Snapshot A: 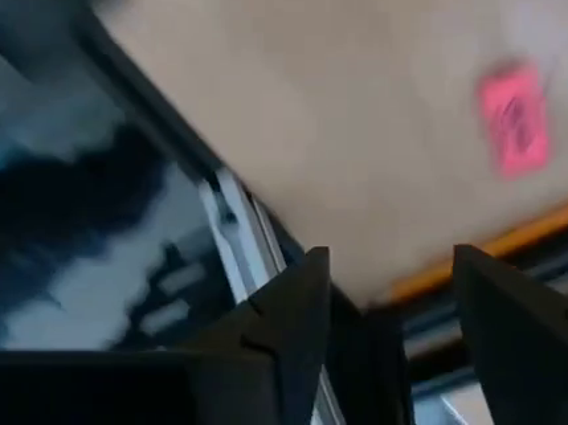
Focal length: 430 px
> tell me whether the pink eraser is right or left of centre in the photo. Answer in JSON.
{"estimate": "right"}
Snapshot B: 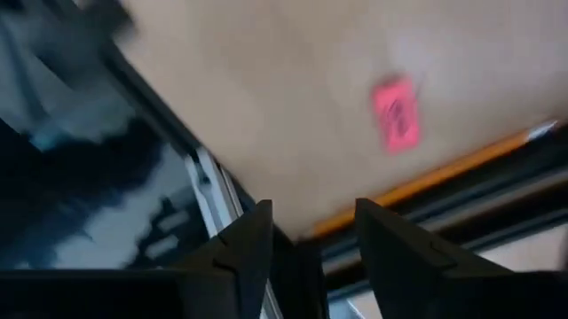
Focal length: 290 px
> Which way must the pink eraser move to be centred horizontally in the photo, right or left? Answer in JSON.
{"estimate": "left"}
